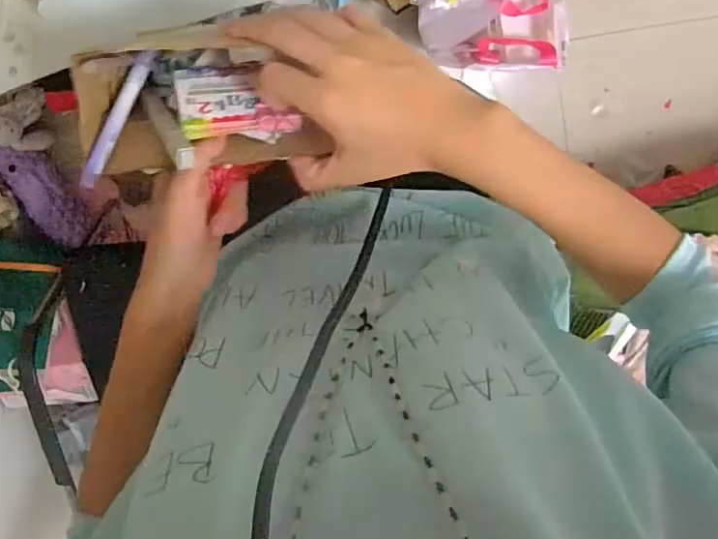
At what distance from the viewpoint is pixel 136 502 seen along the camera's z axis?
0.241m

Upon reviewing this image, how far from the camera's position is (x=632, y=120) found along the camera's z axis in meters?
1.214

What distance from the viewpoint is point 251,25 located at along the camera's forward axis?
0.314m

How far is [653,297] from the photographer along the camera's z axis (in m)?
0.313

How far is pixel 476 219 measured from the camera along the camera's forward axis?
16.84 inches

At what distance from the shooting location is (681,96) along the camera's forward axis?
118.2 centimetres

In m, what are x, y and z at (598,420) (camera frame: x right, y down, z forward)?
(0.100, 0.063, 0.227)

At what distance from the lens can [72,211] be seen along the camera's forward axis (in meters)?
1.131

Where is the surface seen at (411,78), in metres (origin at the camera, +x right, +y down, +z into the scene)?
(0.030, -0.102, 0.307)

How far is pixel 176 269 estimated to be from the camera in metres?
0.340

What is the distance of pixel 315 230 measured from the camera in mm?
430
